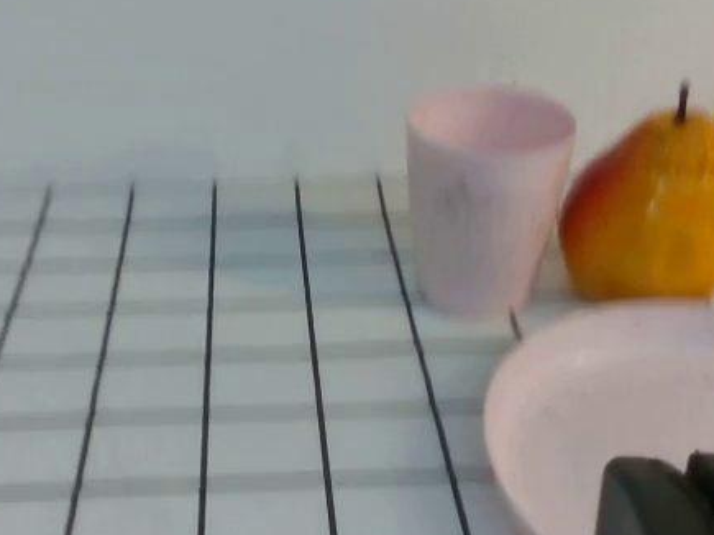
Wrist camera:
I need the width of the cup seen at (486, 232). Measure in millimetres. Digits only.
68
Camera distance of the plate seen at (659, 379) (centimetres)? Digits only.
43.0
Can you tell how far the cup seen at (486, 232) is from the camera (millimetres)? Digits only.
454
